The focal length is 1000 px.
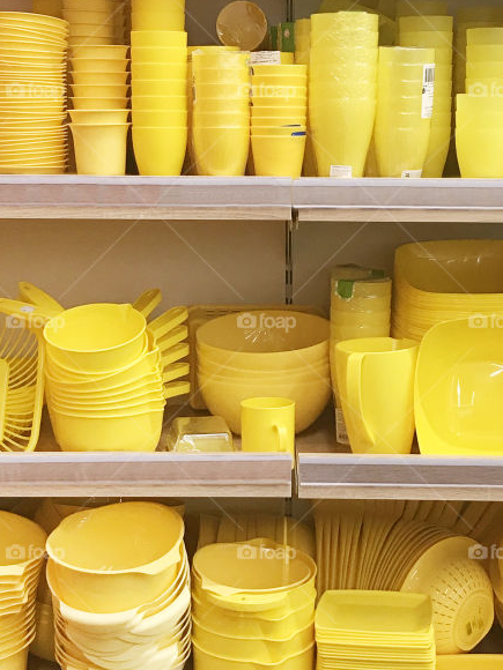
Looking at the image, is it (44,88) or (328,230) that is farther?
(328,230)

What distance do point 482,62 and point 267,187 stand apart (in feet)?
1.44

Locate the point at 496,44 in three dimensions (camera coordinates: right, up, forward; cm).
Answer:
(42, 50, 170)

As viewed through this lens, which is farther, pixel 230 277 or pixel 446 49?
pixel 230 277

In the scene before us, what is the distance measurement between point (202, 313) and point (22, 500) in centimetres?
56

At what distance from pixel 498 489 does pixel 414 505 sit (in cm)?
39

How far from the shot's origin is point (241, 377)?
1.90 m

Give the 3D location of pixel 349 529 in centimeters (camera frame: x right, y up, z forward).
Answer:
(19, -38, 203)

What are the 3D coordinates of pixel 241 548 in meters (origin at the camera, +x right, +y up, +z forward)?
(-0.02, -0.40, 1.95)

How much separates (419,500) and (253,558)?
0.37m

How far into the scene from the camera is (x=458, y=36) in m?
1.88

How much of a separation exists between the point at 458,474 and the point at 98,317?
28.5 inches

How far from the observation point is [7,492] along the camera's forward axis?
1.76 meters

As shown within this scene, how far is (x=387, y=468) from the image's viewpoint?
1726 millimetres

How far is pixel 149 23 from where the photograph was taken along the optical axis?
5.83ft

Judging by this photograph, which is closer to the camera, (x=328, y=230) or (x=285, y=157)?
(x=285, y=157)

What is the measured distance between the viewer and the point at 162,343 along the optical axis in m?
1.89

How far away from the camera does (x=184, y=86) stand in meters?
1.73

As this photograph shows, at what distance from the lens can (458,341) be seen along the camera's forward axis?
75.7 inches

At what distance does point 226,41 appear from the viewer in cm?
197

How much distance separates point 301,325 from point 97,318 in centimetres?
41
